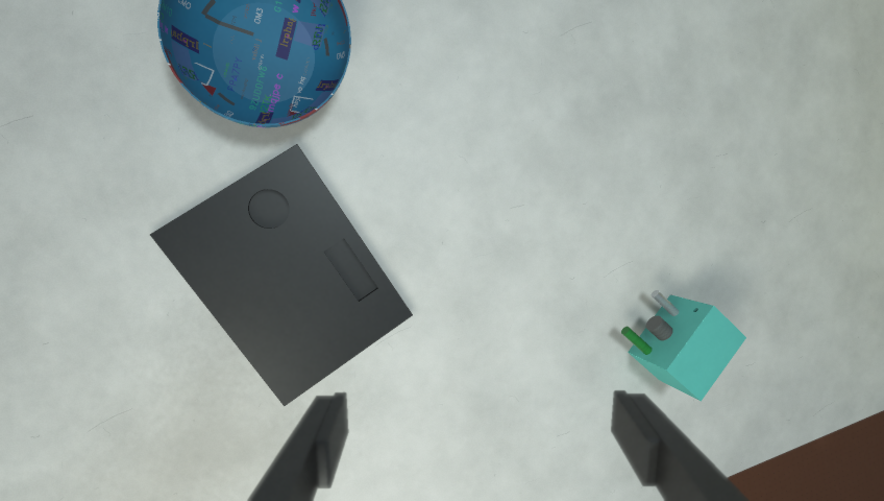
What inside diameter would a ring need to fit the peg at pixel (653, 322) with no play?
1.7 centimeters
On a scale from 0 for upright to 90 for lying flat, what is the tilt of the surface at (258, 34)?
90°
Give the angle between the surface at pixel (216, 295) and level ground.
0°
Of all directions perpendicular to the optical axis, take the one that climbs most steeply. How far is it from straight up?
74°
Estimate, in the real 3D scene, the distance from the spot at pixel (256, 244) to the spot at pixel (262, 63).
14.1 centimeters
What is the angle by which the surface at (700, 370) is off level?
0°
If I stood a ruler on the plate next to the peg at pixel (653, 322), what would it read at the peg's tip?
1.7 centimeters
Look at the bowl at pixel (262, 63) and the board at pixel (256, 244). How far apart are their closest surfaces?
2.1 centimeters
